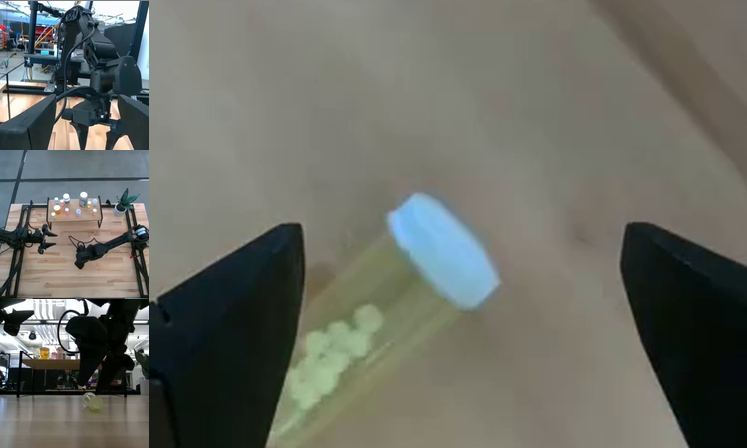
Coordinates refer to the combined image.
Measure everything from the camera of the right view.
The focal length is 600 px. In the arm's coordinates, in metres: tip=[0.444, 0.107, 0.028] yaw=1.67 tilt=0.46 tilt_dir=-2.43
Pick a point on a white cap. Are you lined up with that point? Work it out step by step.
White cap: at (444, 249)
Where the gripper would land: (505, 231)
Offset right in the picture ≈ -0.012 m
Offset up in the picture ≈ -0.003 m
Picture right, in the arm's axes = (cos(yaw), sin(yaw)) = (cos(1.67), sin(1.67)) = (-0.099, 0.995)
Picture up, in the arm's axes = (-sin(yaw), cos(yaw)) = (-0.995, -0.099)
Move = offset right · picture right + offset up · picture up = -0.012 · (-0.099, 0.995) + (-0.003) · (-0.995, -0.099) = (0.004, -0.012) m
Goal = tip + move = (0.444, 0.107) + (0.004, -0.012) = (0.448, 0.095) m
Length of the move = √(0.004² + (-0.012)²) = 0.013 m
Lined up (within 0.02 m)? 0.013 < 0.02, so yes
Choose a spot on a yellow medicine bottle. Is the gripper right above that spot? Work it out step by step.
Yellow medicine bottle: at (360, 334)
Where the gripper would land: (505, 231)
Offset right in the picture ≈ -0.035 m
Offset up in the picture ≈ -0.026 m
Picture right, in the arm's axes = (cos(yaw), sin(yaw)) = (cos(1.67), sin(1.67)) = (-0.099, 0.995)
Picture up, in the arm's axes = (-sin(yaw), cos(yaw)) = (-0.995, -0.099)
Move = offset right · picture right + offset up · picture up = -0.035 · (-0.099, 0.995) + (-0.026) · (-0.995, -0.099) = (0.029, -0.032) m
Goal = tip + move = (0.444, 0.107) + (0.029, -0.032) = (0.473, 0.075) m
Length of the move = √(0.029² + (-0.032)²) = 0.043 m
Lined up (within 0.02 m)? 0.043 ≥ 0.02, so no
